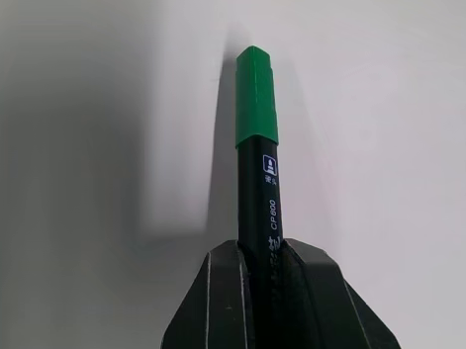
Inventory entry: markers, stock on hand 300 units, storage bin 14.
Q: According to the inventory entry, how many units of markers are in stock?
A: 300 units.
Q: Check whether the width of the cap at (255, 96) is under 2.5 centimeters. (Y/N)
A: Y
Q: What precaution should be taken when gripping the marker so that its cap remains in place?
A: Grip the barrel, not the cap.
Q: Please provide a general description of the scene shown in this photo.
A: A dark-bodied marker with a green cap is held between the black fingers of a gripper, which reach in from the bottom of the view. Small white printing is visible on the barrel. The background is a plain, pale surface with soft grey shadows on the left.
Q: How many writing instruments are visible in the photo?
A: One.
